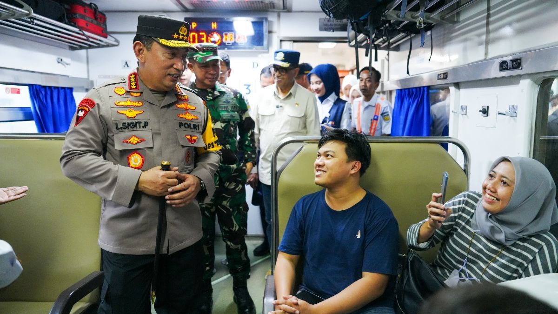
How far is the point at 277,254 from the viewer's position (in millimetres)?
2363

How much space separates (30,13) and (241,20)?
2548mm

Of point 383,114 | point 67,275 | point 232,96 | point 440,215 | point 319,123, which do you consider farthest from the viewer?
point 383,114

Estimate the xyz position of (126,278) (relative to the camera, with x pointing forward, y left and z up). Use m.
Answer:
(1.71, 0.73, -0.58)

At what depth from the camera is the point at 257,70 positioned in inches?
203

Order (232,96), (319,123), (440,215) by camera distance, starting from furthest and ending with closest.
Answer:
(319,123), (232,96), (440,215)

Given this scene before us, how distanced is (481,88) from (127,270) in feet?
9.09

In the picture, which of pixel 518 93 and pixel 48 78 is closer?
pixel 518 93

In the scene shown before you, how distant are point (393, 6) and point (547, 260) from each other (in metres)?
1.92

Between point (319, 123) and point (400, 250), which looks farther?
point (319, 123)

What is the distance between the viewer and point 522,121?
7.50 feet

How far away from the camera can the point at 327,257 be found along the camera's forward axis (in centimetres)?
186

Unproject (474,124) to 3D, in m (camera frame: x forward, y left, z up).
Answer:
(2.92, -1.60, 0.26)

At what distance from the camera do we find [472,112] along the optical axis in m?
2.95

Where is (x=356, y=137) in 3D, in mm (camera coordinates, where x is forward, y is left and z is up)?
(2004, -436, 109)

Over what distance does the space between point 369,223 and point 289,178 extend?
554 mm

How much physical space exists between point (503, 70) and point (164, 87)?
2.16 metres

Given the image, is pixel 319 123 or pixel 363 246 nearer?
pixel 363 246

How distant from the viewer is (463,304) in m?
0.58

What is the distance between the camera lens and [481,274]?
1657 mm

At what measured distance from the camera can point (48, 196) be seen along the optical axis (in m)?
2.12

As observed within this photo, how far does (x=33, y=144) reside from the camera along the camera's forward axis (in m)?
2.12

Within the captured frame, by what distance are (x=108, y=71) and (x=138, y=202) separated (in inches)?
166
